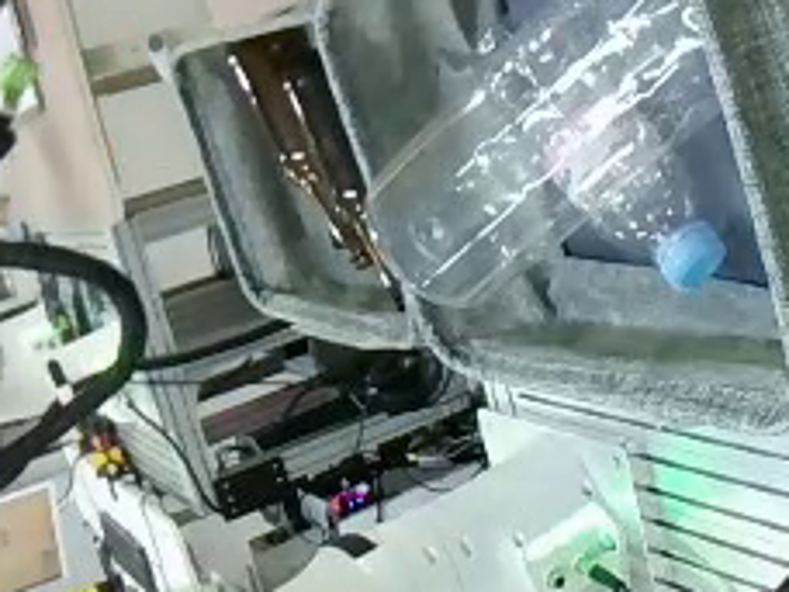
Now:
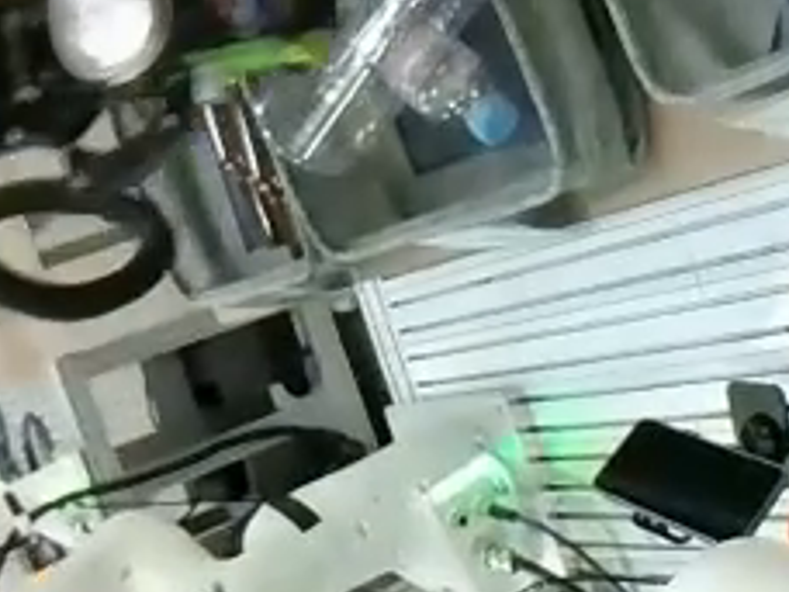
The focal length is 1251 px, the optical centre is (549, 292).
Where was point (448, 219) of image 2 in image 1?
[617, 371]
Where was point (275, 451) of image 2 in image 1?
hidden
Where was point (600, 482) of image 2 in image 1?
out of view
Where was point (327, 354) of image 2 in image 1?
hidden
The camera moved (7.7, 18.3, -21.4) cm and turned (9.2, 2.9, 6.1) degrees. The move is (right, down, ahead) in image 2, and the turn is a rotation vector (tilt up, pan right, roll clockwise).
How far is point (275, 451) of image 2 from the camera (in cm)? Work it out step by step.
Match in image 1: hidden, so can't triangulate
Depth ≈ 264.4 cm
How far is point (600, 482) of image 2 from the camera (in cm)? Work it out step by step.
Match in image 1: out of view, so can't triangulate
Depth ≈ 93.4 cm
